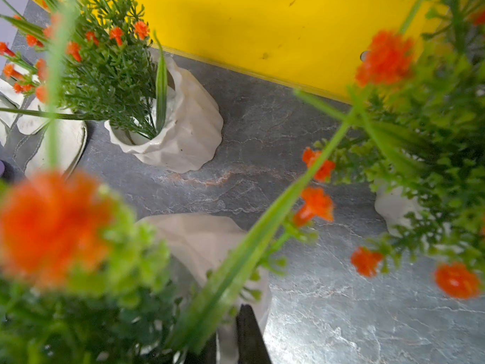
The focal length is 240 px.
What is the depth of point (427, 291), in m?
0.177
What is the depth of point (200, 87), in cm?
21.4
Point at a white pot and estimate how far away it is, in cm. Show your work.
Position in the image: (187, 141)
Edges: (139, 159), (205, 90)
Size in pixels = √((205 − 139)² + (159 − 90)²) = 95 px
Actual size ≈ 8.3 cm
Depth = focal length × actual size ÷ size in pixels = 240 × 8.3 ÷ 95 = 21.0 cm
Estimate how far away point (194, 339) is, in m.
0.075
